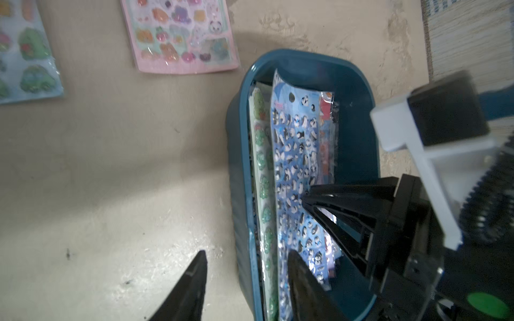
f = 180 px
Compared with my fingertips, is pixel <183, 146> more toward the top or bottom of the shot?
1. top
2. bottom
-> 1
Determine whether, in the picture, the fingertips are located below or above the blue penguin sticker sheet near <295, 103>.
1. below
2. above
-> 1
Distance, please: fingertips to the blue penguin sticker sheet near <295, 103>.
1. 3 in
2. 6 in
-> 2
